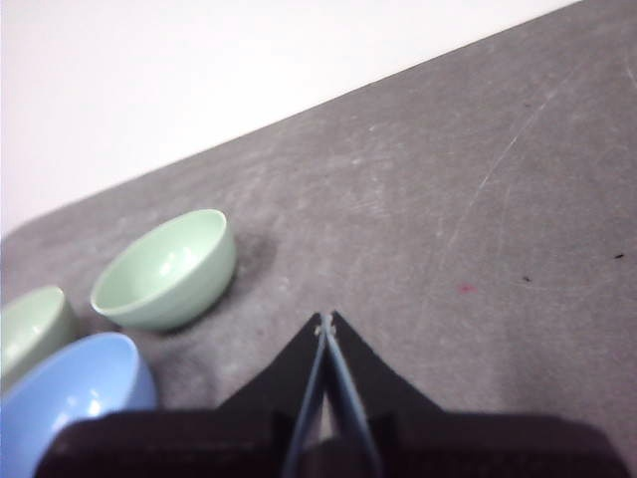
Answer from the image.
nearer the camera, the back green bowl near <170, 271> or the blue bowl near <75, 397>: the blue bowl
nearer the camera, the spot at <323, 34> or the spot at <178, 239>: the spot at <178, 239>
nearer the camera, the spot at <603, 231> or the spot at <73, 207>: the spot at <603, 231>
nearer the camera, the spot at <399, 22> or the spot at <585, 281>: the spot at <585, 281>
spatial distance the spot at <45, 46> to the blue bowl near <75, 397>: 26.4 inches
